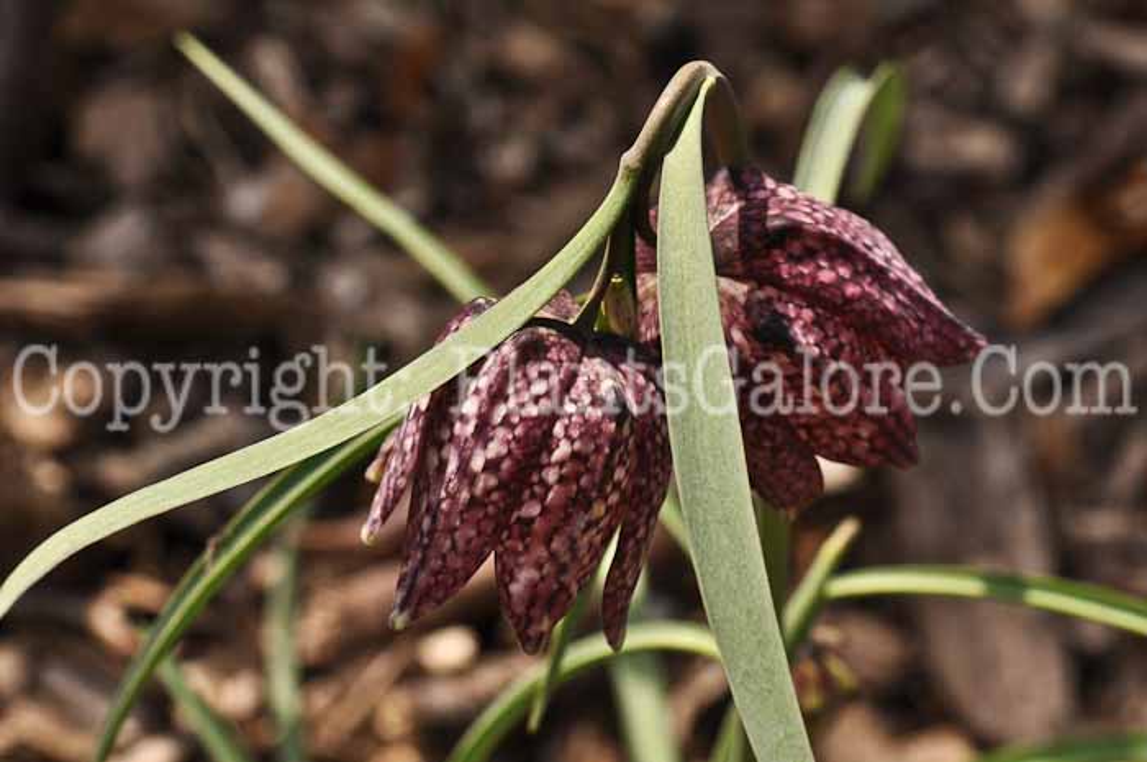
What is the maximum extent of the flower petal at <487, 466>? Measure in metres. -> It's about 0.037 meters long.
Compared to 0.02 meters, is the nodding bell-shaped flower at <530, 476> wider? -> Yep.
Could you check which is nearer to the camera, the flower petal at <487, 466> or the narrow green leaf at <336, 174>? -> Looks like the flower petal.
How long is the purple and white mottled petal at <638, 495>, measured along its longest visible side? Measure in metres. -> Roughly 0.034 meters.
To pick up the narrow green leaf at <336, 174>, how wide is it across? Measure in metres. -> Somewhere near 0.005 meters.
